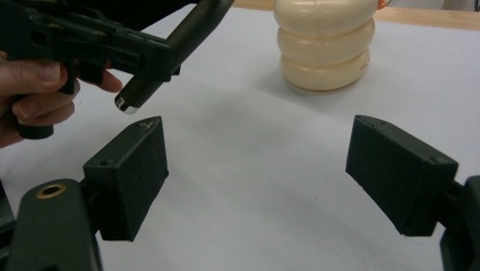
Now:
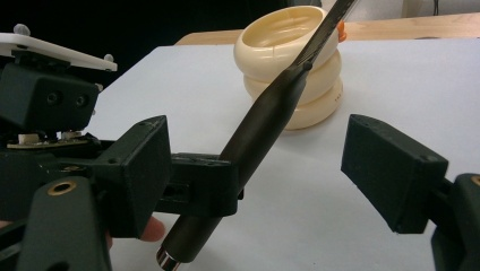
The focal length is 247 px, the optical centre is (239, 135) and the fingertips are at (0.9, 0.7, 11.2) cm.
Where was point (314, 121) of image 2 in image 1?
[336, 85]
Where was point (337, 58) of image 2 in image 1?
[371, 27]
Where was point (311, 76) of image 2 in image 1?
[343, 37]
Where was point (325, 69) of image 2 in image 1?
[357, 34]
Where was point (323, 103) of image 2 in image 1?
[348, 68]
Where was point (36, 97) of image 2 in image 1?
out of view
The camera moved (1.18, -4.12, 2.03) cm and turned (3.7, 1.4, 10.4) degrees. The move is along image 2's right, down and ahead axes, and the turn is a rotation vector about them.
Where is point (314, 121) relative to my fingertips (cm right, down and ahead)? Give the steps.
Match in image 1: (336, 85)
Lens distortion: small
With the camera's turn undone = (336, 85) rotated by (-3.7, -1.4, -10.4) degrees = (319, 86)
Parallax in y = 86 - 121 = -35 px
Pixels from centre = 86 - 135 = -49 px
Depth = (focal length * move down - pixels from centre * move ahead) / parallax = (247 * (-4.12) - (-49) * 2.03) / (-35) = (-1017.64 - (-99.47)) / (-35) = -918.17 / (-35) = 26.2 cm
Right of the camera = (x - centre x) * depth / focal length = (314 - 239) * 26.2 / 247 = 8.0 cm
Down from the camera = (y - centre y) * depth / focal length = (121 - 135) * 26.2 / 247 = -1.5 cm
Offset = (right, down, depth) - fingertips = (8.0, -1.5, 26.2) - (0.9, 0.7, 11.2) = (7.1, -2.2, 15.0) cm
Would closing now pinch that exact spot? no
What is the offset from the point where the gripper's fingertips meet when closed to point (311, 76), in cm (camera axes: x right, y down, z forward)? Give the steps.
Match in image 1: (343, 37)
Lens distortion: small
With the camera's turn undone = (343, 37) rotated by (-3.7, -1.4, -10.4) degrees = (316, 40)
Parallax in y = 40 - 76 = -36 px
Pixels from centre = 40 - 135 = -95 px
Depth = (focal length * move down - pixels from centre * move ahead) / parallax = (247 * (-4.12) - (-95) * 2.03) / (-36) = (-1017.64 - (-192.85)) / (-36) = -824.79 / (-36) = 22.9 cm
Right of the camera = (x - centre x) * depth / focal length = (311 - 239) * 22.9 / 247 = 6.7 cm
Down from the camera = (y - centre y) * depth / focal length = (76 - 135) * 22.9 / 247 = -5.5 cm
Offset = (right, down, depth) - fingertips = (6.7, -5.5, 22.9) - (0.9, 0.7, 11.2) = (5.8, -6.2, 11.7) cm
Would closing now pinch that exact spot? no
